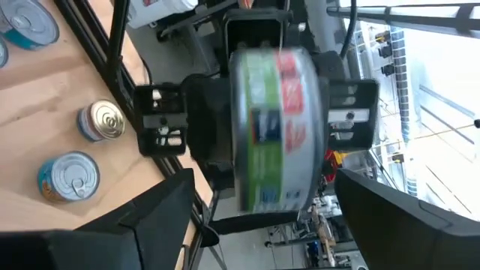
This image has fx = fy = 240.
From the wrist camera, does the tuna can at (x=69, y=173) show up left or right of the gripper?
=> left
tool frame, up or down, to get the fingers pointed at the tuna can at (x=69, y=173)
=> down
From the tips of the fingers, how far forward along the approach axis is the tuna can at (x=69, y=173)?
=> about 9.7 inches
